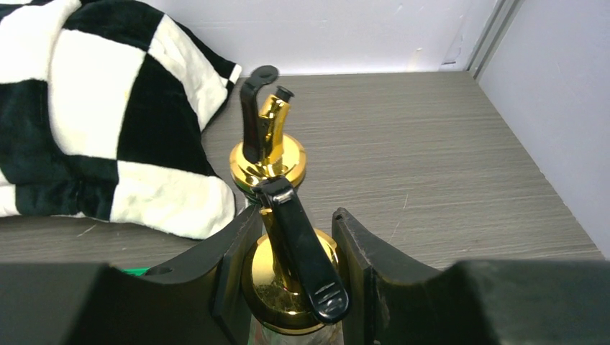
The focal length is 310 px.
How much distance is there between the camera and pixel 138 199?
1.146ft

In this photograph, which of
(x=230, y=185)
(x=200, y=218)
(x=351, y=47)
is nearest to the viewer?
(x=200, y=218)

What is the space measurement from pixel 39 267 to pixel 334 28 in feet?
2.079

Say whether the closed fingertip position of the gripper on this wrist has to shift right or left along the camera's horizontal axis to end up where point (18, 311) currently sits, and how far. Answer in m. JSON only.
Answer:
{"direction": "left", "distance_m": 0.025}

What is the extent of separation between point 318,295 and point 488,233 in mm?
415

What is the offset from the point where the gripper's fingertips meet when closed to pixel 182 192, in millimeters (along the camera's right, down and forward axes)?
(-136, 1, 214)

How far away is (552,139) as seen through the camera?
0.507 meters

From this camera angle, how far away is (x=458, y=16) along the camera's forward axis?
0.593 metres

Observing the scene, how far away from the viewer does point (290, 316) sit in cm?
9.9

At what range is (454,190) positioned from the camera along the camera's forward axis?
462 mm

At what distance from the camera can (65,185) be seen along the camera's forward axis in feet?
1.097

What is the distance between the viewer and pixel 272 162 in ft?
0.427

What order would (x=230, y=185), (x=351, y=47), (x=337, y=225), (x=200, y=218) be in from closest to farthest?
(x=337, y=225)
(x=200, y=218)
(x=230, y=185)
(x=351, y=47)

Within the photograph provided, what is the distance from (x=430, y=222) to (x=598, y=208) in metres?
0.249

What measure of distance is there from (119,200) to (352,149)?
13.25 inches

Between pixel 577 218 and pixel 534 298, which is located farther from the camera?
pixel 577 218

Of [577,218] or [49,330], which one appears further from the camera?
[577,218]

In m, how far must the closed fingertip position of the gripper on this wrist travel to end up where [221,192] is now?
0.263

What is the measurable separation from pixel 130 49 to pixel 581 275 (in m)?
0.451

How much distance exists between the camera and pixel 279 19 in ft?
1.852

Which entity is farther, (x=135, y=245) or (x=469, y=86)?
(x=469, y=86)

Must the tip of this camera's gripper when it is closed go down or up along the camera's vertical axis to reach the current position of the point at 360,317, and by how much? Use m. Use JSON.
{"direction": "down", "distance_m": 0.017}

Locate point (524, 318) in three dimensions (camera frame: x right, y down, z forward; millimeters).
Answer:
(22, 14, 30)

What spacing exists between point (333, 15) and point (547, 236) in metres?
0.492

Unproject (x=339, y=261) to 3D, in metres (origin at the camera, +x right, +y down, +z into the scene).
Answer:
(0.014, 0.030, 0.110)

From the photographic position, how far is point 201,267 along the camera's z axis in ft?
0.251

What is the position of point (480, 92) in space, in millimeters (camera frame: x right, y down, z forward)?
(358, -168, 615)
